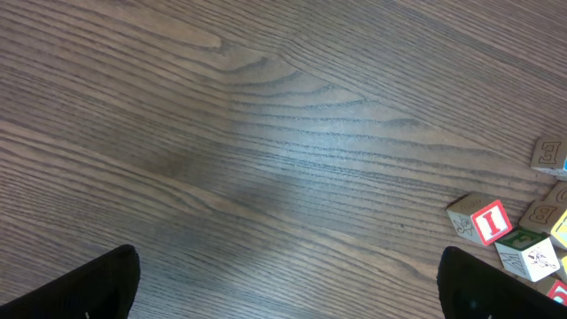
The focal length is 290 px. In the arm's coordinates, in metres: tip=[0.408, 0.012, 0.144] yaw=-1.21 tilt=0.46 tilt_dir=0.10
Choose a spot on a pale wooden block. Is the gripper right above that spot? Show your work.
Pale wooden block: pixel (477, 213)
Where the gripper would land: (259, 198)
Gap right in the picture ≈ 0.177 m
Gap up in the picture ≈ -0.009 m
Picture right, in the arm's axes = (cos(yaw), sin(yaw)) = (cos(-1.21), sin(-1.21)) = (0.353, -0.936)
Picture up, in the arm's axes = (-sin(yaw), cos(yaw)) = (0.936, 0.353)
Move = gap right × picture right + gap up × picture up = 0.177 × (0.353, -0.936) + (-0.009) × (0.936, 0.353) = (0.054, -0.169) m
Target = tip + move = (0.408, 0.012) + (0.054, -0.169) = (0.462, -0.157) m
Length of the move = √(0.054² + (-0.169)²) = 0.177 m
Lined up (within 0.02 m)? 0.177 ≥ 0.02, so no
